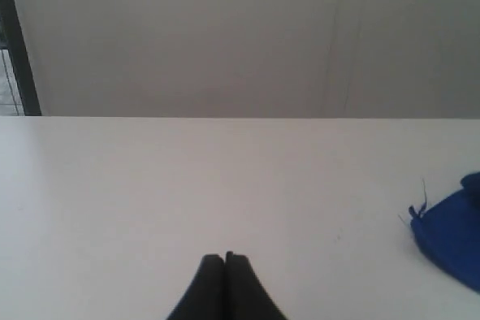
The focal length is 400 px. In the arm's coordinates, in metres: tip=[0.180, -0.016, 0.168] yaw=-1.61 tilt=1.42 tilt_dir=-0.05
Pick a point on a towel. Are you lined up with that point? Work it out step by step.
Towel: pixel (452, 240)
Going straight down, the gripper lands: below the image
Error right in the image ≈ 0.249 m
Error up in the image ≈ 0.244 m
Image right, in the arm's axes = (cos(yaw), sin(yaw)) = (cos(-1.61), sin(-1.61)) = (-0.039, -0.999)
Image up, in the arm's axes = (-sin(yaw), cos(yaw)) = (0.999, -0.039)
Move = error right · image right + error up · image up = 0.249 · (-0.039, -0.999) + 0.244 · (0.999, -0.039) = (0.234, -0.258) m
Target = tip + move = (0.180, -0.016) + (0.234, -0.258) = (0.414, -0.274) m
Distance to move = √(0.234² + (-0.258)²) = 0.348 m
Lined up (within 0.02 m)? 0.348 ≥ 0.02, so no
